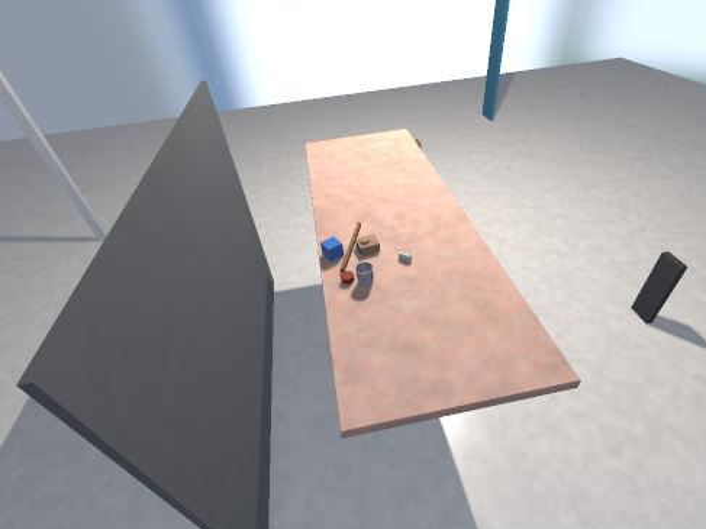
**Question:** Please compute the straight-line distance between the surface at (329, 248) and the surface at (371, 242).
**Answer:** Roughly 130 millimeters.

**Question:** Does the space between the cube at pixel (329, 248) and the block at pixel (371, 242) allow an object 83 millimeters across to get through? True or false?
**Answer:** False.

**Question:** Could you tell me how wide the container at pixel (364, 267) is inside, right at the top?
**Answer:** Roughly 46 millimeters.

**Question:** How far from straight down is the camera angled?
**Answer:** Roughly 50 deg.

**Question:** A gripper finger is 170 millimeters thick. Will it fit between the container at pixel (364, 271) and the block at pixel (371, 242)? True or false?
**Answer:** False.

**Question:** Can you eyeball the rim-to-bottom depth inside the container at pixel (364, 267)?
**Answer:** Roughly 48 millimeters.

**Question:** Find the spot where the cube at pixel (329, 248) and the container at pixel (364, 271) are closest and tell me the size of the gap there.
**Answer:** Roughly 113 millimeters.

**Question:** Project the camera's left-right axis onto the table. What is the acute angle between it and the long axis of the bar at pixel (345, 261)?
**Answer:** Roughly 77 deg.

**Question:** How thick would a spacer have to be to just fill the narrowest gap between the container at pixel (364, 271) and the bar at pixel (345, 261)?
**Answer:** Roughly 53 millimeters.

